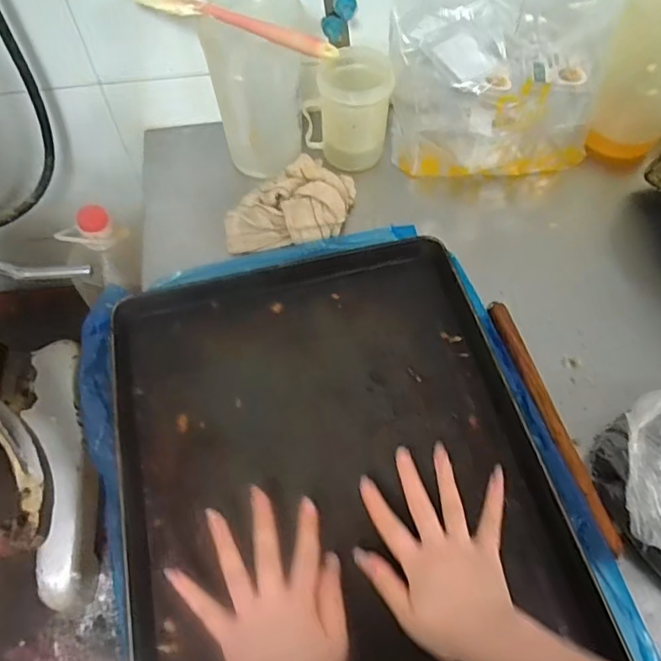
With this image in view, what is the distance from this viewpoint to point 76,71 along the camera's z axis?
29.74 inches

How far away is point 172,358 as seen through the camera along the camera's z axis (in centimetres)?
62.5

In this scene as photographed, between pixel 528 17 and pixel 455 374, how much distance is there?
0.510m

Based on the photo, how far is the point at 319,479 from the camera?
1.825 ft

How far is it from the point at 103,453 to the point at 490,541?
0.377 m

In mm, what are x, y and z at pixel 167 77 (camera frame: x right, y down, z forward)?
(-228, -354, 771)

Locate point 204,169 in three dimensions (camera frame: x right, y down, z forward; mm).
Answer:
(-187, -239, 820)

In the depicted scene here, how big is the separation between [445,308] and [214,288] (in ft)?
0.892

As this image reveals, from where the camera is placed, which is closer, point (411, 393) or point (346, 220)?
point (411, 393)

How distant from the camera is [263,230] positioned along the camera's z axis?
2.380 ft

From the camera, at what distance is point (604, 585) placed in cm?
48.8

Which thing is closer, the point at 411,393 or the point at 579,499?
the point at 579,499

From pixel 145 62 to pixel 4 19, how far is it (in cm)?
16.6

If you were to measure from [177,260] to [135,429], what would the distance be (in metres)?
0.261

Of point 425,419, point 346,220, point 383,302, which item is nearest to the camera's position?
point 425,419

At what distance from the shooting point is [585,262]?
728 millimetres

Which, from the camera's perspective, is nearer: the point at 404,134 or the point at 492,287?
the point at 492,287

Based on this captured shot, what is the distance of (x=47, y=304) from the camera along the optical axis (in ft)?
3.720

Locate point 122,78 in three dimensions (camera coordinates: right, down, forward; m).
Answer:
(-0.292, -0.353, 0.773)

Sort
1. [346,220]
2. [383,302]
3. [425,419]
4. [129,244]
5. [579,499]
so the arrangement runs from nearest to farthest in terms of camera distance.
1. [579,499]
2. [425,419]
3. [383,302]
4. [346,220]
5. [129,244]

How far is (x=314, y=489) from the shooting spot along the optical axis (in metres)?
0.549

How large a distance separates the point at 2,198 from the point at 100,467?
1.898ft

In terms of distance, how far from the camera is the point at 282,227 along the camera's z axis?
2.346 ft
